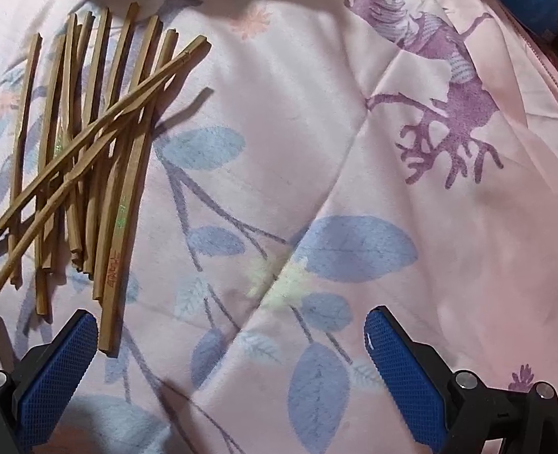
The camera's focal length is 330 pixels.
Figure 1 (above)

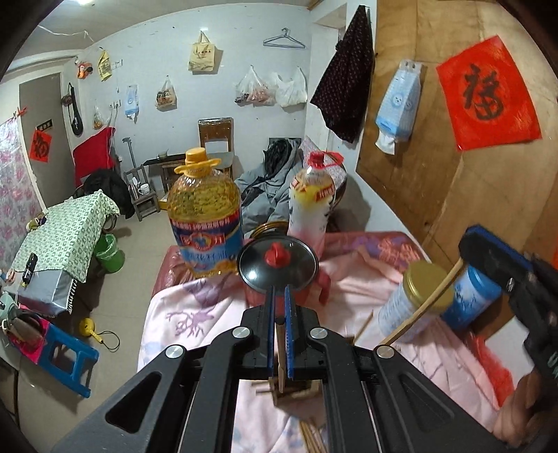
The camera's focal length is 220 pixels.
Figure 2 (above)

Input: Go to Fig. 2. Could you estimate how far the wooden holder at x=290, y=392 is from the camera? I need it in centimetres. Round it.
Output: ~26 cm.
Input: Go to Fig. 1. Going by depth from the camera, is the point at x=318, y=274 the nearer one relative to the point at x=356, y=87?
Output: Yes.
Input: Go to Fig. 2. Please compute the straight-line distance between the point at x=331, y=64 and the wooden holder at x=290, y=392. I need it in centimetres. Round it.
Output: ~130 cm.
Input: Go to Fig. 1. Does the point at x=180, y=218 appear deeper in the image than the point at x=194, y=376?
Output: Yes.
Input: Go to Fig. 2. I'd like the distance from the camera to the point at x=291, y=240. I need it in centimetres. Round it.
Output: ~49 cm.
